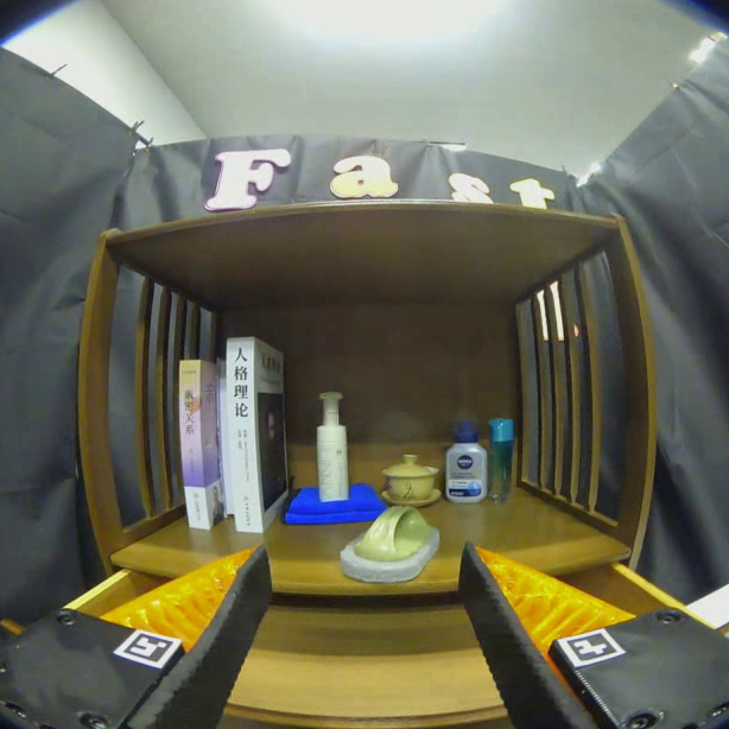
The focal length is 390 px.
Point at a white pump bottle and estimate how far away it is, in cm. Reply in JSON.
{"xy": [329, 432], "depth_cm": 55.1}
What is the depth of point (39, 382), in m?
0.640
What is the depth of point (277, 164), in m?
1.205
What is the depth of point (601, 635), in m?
0.062
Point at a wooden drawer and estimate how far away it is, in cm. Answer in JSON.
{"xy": [366, 672], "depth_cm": 28.4}
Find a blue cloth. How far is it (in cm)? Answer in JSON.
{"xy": [355, 509], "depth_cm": 48.9}
